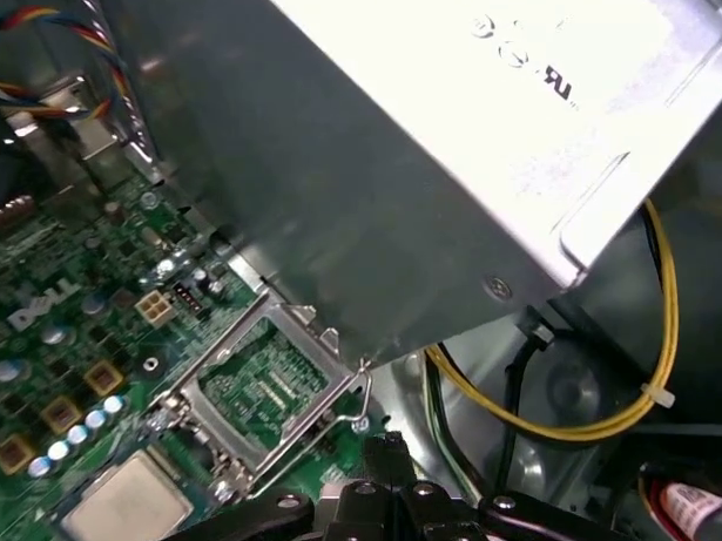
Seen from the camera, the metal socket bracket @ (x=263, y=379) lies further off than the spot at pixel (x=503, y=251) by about 11.8 centimetres.
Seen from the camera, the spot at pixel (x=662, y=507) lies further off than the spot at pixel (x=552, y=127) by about 8.3 centimetres.
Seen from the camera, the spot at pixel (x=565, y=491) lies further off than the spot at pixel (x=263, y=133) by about 10.2 centimetres.
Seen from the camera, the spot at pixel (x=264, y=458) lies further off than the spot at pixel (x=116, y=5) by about 6.1 centimetres.
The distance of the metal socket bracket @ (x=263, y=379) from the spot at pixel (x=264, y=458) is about 3.1 centimetres.
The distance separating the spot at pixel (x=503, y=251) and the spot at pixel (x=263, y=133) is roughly 6.5 centimetres.
